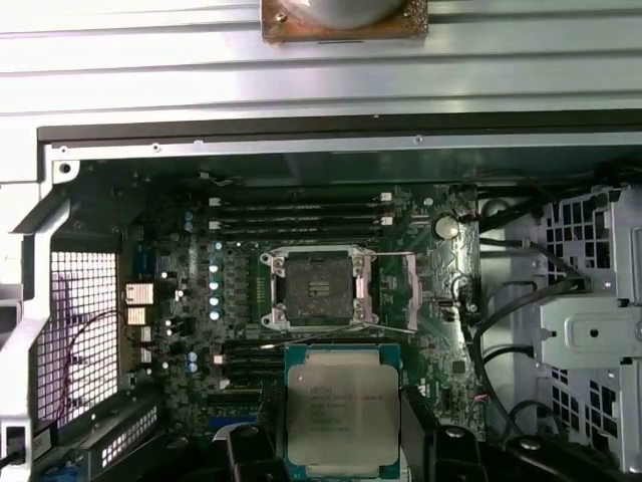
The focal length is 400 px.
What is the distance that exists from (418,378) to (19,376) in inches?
11.33

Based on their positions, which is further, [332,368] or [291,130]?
[291,130]

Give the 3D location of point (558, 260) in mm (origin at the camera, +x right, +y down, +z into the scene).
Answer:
(202, 13, 333)

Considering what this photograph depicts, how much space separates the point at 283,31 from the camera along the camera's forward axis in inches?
14.72

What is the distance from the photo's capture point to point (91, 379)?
0.929 ft

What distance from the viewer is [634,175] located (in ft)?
0.898

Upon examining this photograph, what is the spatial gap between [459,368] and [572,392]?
0.089 metres

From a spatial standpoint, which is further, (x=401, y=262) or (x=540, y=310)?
(x=401, y=262)

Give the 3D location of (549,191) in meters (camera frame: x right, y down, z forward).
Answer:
(0.196, -0.046, 0.336)

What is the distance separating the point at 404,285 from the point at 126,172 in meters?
0.240

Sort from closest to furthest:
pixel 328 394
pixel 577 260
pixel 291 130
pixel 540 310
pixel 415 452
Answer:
pixel 415 452, pixel 328 394, pixel 291 130, pixel 540 310, pixel 577 260

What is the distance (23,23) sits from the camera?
0.390m

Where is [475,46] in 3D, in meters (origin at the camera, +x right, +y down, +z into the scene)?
(0.150, -0.190, 0.378)

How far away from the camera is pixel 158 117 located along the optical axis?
382 mm

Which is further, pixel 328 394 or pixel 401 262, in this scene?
pixel 401 262

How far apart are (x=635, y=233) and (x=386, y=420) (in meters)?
0.237

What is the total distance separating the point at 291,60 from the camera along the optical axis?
0.382m

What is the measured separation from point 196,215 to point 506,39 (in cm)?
33.6

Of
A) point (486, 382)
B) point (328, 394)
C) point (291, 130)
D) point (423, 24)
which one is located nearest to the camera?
point (328, 394)

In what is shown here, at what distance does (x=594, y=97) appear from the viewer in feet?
1.218

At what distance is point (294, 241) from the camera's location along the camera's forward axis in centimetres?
35.4

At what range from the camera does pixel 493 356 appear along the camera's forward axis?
1.156 feet

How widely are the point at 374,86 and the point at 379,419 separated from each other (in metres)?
0.317
